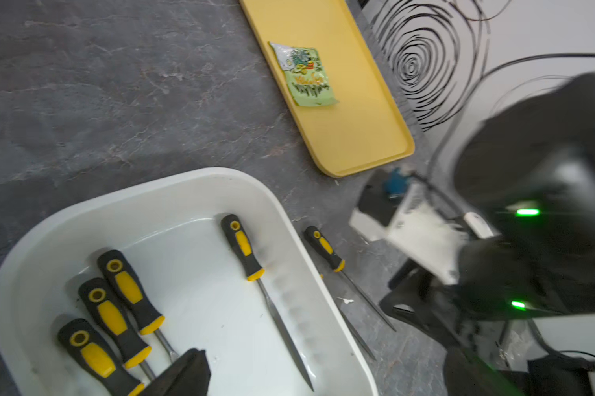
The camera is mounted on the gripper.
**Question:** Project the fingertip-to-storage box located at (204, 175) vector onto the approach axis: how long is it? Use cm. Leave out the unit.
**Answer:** 12.0

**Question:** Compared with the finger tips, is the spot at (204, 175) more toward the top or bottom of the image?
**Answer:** top

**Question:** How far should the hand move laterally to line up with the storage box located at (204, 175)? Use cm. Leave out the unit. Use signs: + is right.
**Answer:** -8.9

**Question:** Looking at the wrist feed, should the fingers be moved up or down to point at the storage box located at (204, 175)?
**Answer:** up

